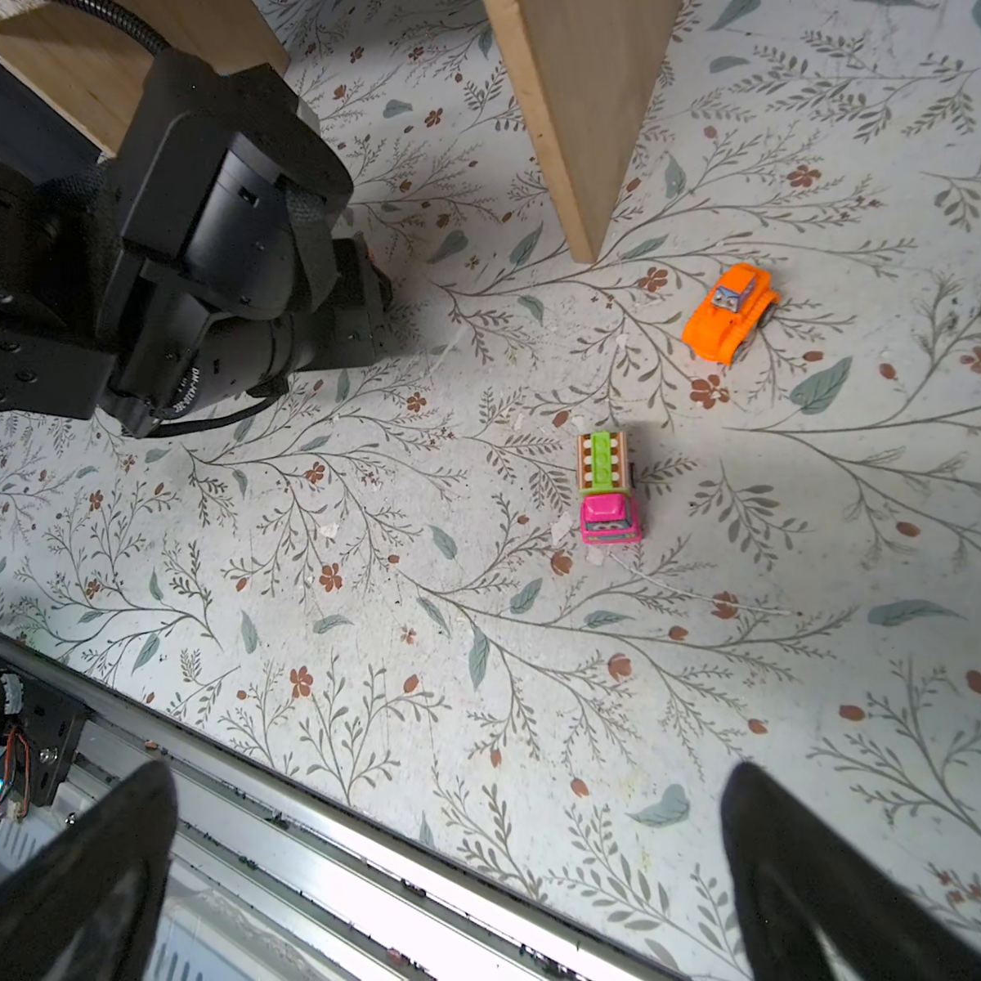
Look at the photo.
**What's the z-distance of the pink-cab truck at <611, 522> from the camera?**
0.27 metres.

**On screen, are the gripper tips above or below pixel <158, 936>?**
Above.

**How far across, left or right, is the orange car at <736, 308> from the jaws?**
0.15 metres right.

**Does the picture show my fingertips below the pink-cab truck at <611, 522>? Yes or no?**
Yes.

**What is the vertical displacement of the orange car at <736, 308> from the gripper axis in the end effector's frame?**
0.04 metres up.

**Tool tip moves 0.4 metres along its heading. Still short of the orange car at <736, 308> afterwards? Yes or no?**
No.

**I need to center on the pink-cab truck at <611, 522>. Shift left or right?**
Right.

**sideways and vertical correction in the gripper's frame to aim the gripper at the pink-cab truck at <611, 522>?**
0.08 metres right, 0.05 metres down.

